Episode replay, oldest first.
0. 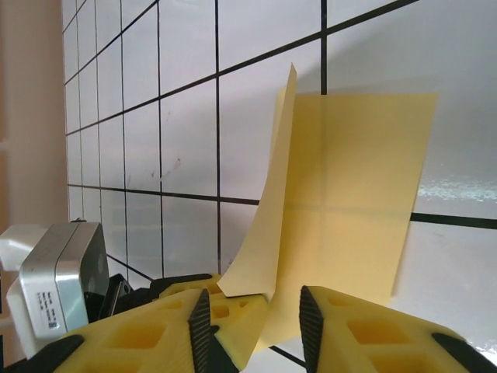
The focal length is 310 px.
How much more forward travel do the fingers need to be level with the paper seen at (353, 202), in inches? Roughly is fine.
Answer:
3 inches
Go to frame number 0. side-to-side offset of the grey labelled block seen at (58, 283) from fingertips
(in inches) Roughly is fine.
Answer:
left: 3 inches
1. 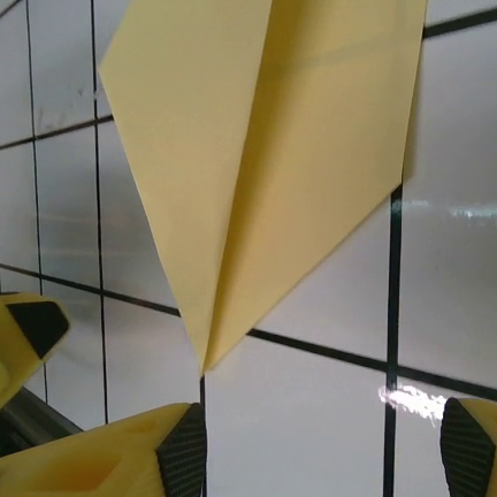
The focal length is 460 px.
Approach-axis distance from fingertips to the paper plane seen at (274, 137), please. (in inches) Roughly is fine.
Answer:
4 inches
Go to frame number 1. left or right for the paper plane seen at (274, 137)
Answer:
left
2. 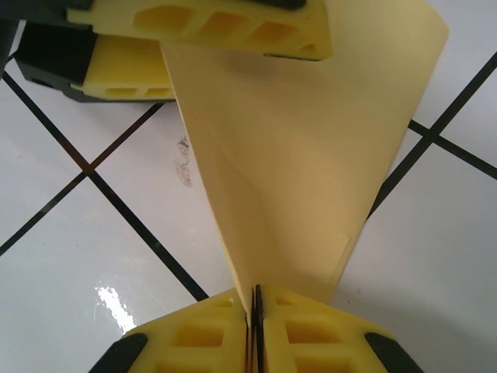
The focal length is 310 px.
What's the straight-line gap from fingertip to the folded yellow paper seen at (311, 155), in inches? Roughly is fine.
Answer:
2 inches
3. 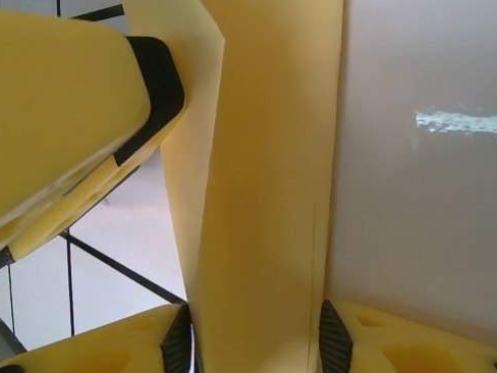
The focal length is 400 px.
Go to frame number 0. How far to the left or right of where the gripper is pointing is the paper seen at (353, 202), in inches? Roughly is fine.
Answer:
right: 2 inches
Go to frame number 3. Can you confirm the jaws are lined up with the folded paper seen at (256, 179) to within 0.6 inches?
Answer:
no
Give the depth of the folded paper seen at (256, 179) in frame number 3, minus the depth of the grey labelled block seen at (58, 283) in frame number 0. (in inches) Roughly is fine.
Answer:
-2 inches
